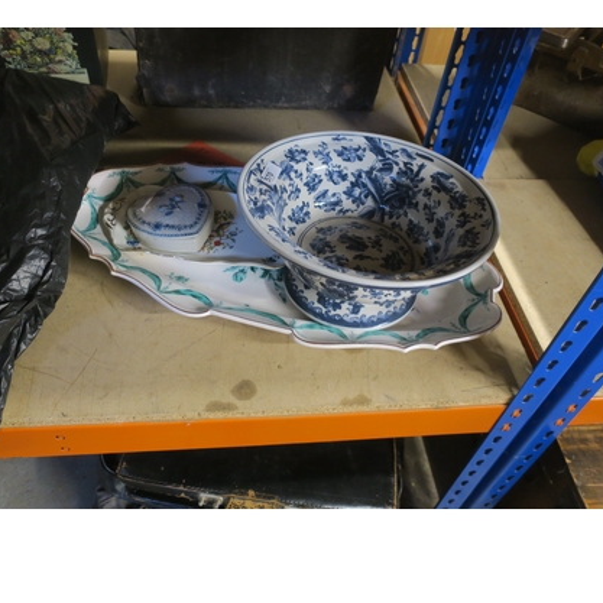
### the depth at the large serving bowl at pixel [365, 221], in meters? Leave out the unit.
0.899

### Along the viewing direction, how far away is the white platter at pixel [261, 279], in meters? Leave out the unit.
0.852

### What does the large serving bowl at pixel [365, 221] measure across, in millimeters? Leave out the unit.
316

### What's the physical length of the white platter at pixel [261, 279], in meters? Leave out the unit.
0.510

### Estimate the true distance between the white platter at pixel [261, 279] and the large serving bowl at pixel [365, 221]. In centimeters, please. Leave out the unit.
15.7

